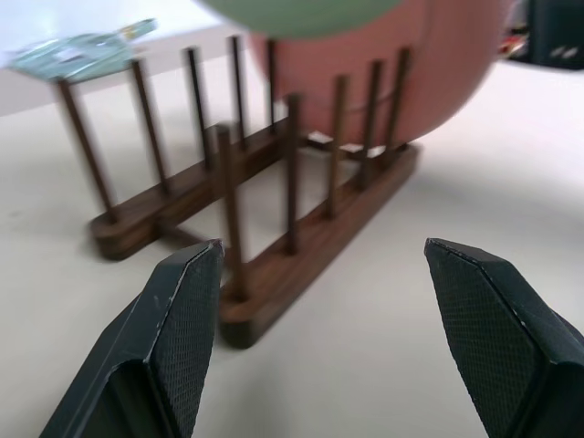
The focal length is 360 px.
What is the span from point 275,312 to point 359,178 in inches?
4.12

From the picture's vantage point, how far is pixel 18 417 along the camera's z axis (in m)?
0.126

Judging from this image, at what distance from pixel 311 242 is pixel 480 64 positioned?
0.470 feet

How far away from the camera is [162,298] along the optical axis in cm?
6.8

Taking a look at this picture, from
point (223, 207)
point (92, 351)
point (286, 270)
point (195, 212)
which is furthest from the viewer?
point (195, 212)

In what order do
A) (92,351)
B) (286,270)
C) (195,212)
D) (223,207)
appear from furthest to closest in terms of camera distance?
(195,212), (286,270), (223,207), (92,351)

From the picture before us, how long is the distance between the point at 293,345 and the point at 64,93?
0.150 meters

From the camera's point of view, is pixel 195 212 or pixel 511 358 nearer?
pixel 511 358

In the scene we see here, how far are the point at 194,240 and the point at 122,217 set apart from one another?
44 millimetres

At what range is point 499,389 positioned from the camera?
0.226 feet

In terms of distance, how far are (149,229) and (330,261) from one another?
0.344ft

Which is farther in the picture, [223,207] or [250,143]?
[250,143]

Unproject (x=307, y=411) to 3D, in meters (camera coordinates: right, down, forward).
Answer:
(0.006, 0.069, 0.128)

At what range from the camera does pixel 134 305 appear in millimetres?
67

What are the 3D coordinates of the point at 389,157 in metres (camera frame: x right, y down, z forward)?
(0.067, -0.043, 0.245)

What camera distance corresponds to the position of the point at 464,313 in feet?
0.270

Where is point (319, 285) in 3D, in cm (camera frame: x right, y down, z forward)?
(1.5, 3.3, 18.5)

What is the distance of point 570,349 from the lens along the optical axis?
58 mm

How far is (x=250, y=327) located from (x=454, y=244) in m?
0.090

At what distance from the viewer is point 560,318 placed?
0.211 ft

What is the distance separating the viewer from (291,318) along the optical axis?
0.167m

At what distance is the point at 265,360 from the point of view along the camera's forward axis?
14.8cm

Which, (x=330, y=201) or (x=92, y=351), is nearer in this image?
(x=92, y=351)
